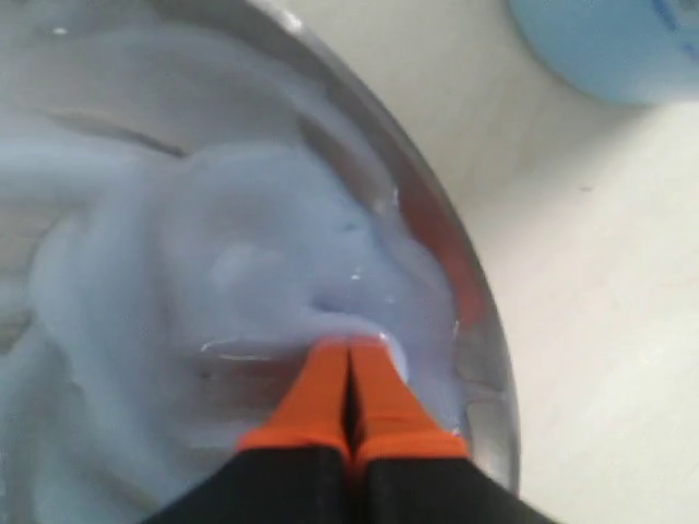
closer to camera: the surface at (605, 496) or the surface at (155, 492)? Answer: The surface at (155, 492)
How far away does the surface at (284, 312) sit from the point where this was shot? Answer: 11.6 centimeters
Along the viewing direction, how far away is the surface at (198, 290)? Answer: 11.0 centimeters
Give me the depth of the surface at (462, 275). Answer: 13.1 centimeters
